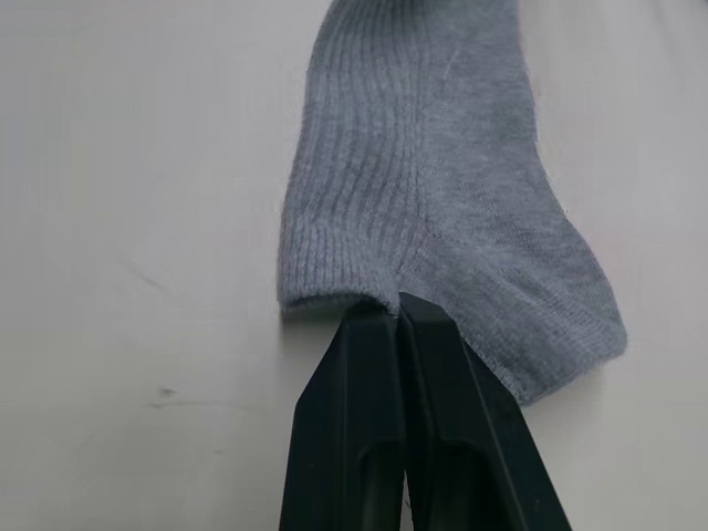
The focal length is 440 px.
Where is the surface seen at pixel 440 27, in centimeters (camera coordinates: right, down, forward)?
(2.7, -7.4, 13.5)

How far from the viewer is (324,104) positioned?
0.367ft

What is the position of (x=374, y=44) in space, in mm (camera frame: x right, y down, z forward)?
(6, -64, 126)

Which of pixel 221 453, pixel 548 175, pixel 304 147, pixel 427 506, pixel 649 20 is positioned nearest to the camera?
pixel 427 506

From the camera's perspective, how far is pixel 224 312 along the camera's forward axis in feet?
0.31

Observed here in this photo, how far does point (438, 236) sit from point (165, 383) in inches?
2.68

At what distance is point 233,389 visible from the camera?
0.291ft

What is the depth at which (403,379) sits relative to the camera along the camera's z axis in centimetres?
7.0

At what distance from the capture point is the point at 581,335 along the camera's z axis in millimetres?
95

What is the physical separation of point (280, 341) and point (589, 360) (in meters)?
0.07

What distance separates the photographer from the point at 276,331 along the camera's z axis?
9.4 centimetres

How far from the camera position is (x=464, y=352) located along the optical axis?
68 mm

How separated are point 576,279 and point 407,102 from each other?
65 millimetres

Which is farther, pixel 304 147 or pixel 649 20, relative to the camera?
pixel 649 20

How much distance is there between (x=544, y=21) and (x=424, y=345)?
15.5 centimetres

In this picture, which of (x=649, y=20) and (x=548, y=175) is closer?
(x=548, y=175)

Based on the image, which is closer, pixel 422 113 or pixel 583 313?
pixel 583 313

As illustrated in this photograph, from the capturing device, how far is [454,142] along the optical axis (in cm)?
12.1

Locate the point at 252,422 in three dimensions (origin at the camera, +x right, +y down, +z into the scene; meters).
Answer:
(-0.021, 0.032, 0.087)

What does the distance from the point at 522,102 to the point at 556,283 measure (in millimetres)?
61

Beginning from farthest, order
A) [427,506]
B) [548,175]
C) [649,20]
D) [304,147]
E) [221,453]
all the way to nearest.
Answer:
[649,20], [548,175], [304,147], [221,453], [427,506]

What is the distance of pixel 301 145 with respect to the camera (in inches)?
4.24
